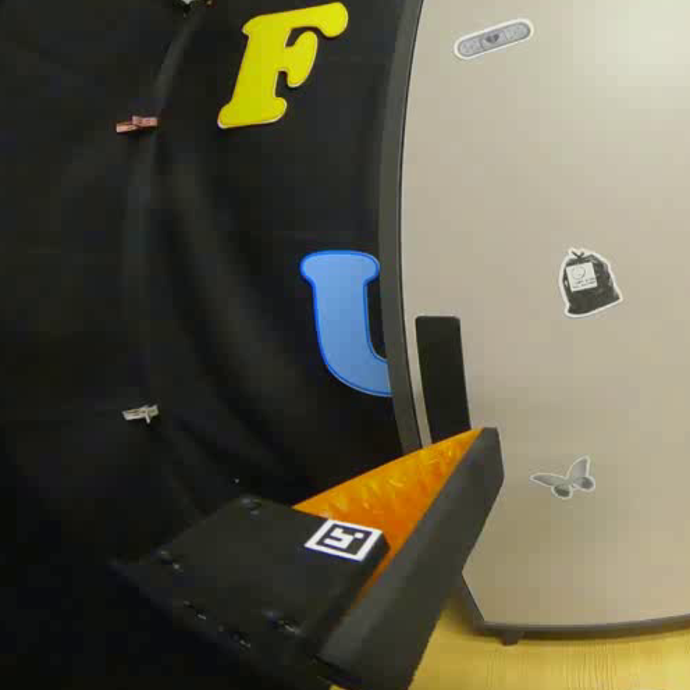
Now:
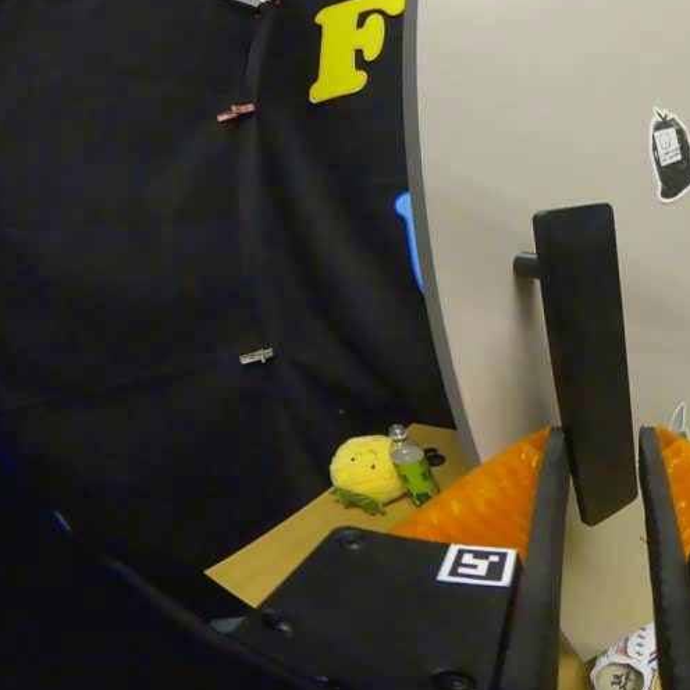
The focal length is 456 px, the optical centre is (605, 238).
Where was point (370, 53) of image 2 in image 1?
[295, 79]
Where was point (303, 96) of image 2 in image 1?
[212, 118]
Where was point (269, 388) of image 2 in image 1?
[157, 449]
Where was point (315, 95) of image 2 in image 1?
[224, 118]
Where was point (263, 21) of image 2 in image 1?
[189, 22]
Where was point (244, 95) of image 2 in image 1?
[149, 105]
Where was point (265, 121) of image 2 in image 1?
[165, 141]
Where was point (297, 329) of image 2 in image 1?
[182, 388]
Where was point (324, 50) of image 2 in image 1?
[245, 67]
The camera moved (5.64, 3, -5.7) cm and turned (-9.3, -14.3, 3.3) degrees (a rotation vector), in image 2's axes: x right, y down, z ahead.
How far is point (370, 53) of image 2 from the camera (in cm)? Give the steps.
Same point in image 1: (295, 79)
Lens distortion: too large to triangulate
Depth ~ 81.5 cm
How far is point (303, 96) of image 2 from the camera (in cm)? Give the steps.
Same point in image 1: (212, 118)
Lens distortion: too large to triangulate
Depth ~ 82.8 cm
